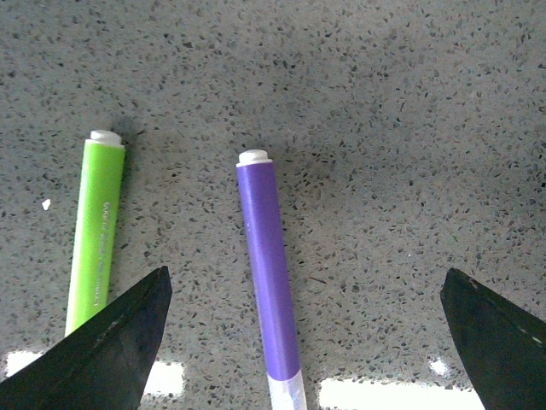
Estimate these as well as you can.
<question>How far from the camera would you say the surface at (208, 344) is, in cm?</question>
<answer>That's 15.2 centimeters.</answer>
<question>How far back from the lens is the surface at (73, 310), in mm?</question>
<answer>Maybe 141 millimeters.</answer>
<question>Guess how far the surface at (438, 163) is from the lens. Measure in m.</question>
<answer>0.145 meters or so.</answer>
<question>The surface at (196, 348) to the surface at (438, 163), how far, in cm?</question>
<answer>The distance is about 13.4 centimeters.</answer>
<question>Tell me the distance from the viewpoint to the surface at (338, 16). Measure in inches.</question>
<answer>5.6 inches, roughly.</answer>
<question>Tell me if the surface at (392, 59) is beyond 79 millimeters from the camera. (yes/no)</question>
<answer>yes</answer>
